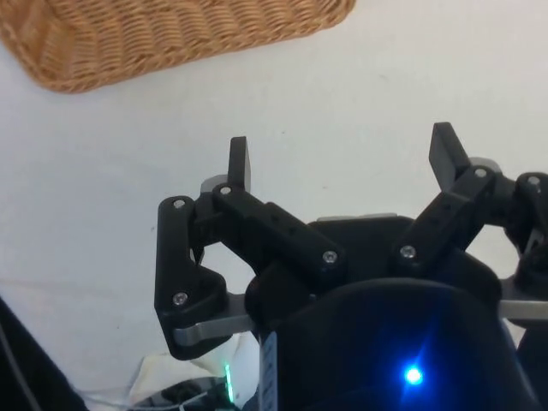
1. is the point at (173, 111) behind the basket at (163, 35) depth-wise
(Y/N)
Y.
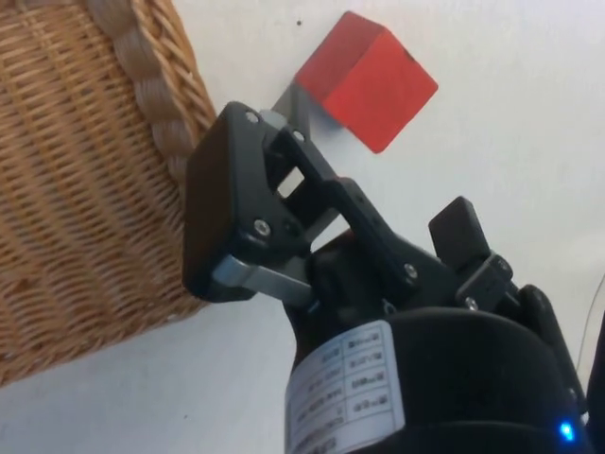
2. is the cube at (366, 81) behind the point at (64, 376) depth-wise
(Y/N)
N.
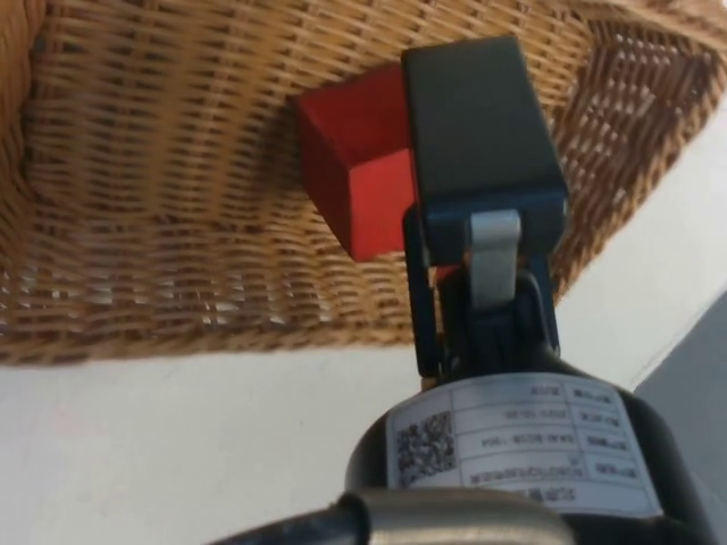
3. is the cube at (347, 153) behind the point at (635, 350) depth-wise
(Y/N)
N.
